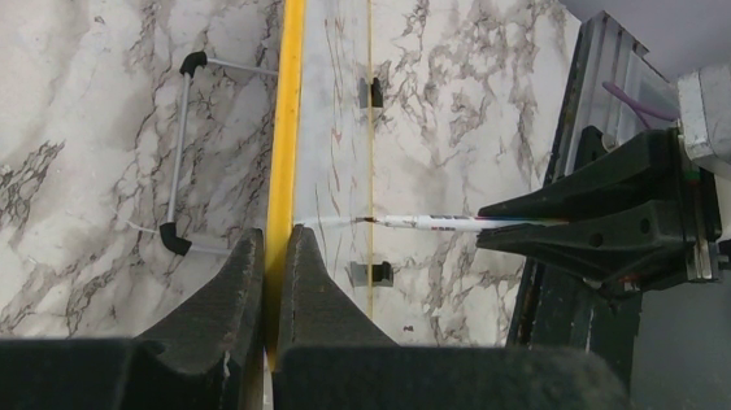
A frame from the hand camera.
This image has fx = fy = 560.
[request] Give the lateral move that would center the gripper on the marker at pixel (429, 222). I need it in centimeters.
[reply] 8.8 right
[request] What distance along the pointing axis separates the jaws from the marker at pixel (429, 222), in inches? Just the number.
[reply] 5.0
